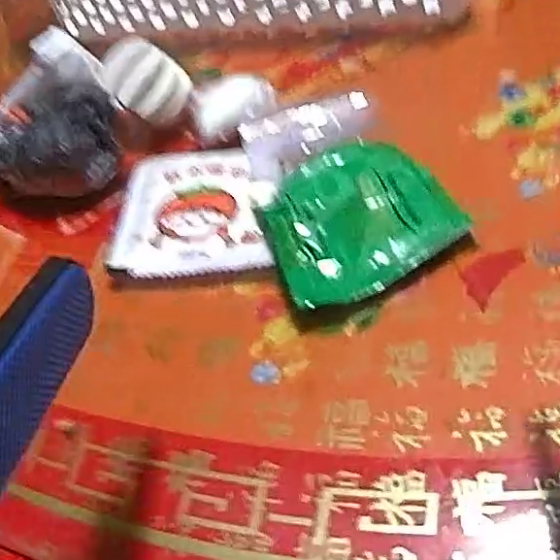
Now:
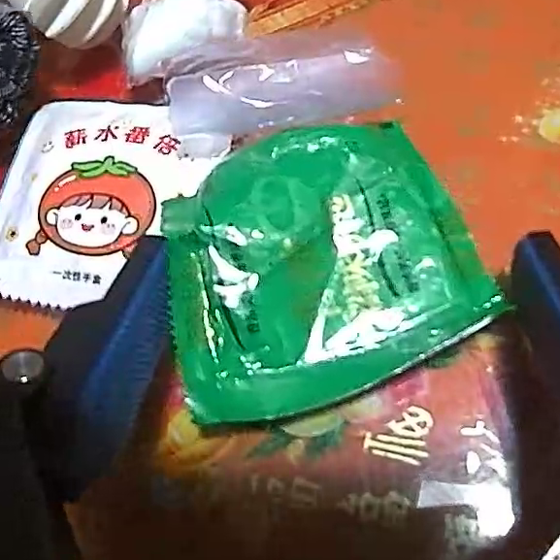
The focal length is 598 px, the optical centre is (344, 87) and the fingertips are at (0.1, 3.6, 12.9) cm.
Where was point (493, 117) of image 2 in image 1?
[446, 130]
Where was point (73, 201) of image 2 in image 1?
[179, 211]
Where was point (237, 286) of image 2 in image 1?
[312, 233]
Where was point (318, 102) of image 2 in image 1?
[339, 133]
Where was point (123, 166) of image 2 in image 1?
[210, 188]
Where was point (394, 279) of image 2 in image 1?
[405, 218]
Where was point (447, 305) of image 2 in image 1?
[438, 228]
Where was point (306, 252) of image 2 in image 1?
[350, 211]
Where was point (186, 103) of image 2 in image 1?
[247, 143]
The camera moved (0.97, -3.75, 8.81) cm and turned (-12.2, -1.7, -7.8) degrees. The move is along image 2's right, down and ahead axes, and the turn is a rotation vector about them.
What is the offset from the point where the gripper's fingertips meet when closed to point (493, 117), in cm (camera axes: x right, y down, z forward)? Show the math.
In image 1: (446, 130)
Lens distortion: small
With the camera's turn undone = (446, 130) rotated by (12.2, 1.7, 7.8) degrees = (467, 17)
Disparity in y = 17 - 117 = -100 px
Pixels from centre = 17 - 87 = -70 px
Depth = (focal length · move down - pixels from centre · move ahead) / disparity = (598 · (-3.75) - (-70) · 8.81) / (-100) = (-2242.5 - (-616.7)) / (-100) = -1625.8 / (-100) = 16.3 cm
Right of the camera = (x - centre x) · depth / focal length = (493 - 344) · 16.3 / 598 = 4.1 cm
Down from the camera = (y - centre y) · depth / focal length = (117 - 87) · 16.3 / 598 = 0.8 cm
Offset = (right, down, depth) - fingertips = (4.1, 0.8, 16.3) - (0.1, 3.6, 12.9) = (4.0, -2.8, 3.4) cm
Would the fingertips close on that exact spot? no
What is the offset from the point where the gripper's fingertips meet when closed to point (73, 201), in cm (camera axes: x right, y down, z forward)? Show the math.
In image 1: (179, 211)
Lens distortion: large, but it has little effect on this depth
With the camera's turn undone = (179, 211) rotated by (12.2, 1.7, 7.8) degrees = (194, 60)
Disparity in y = 60 - 201 = -141 px
Pixels from centre = 60 - 87 = -27 px
Depth = (focal length · move down - pixels from centre · move ahead) / disparity = (598 · (-3.75) - (-27) · 8.81) / (-141) = (-2242.5 - (-237.87)) / (-141) = -2004.63 / (-141) = 14.2 cm
Right of the camera ≈ -7.0 cm
Down from the camera ≈ 3.0 cm
Offset = (right, down, depth) - fingertips = (-7.0, 3.0, 14.2) - (0.1, 3.6, 12.9) = (-7.1, -0.6, 1.3) cm
Would the fingertips close on that exact spot? no
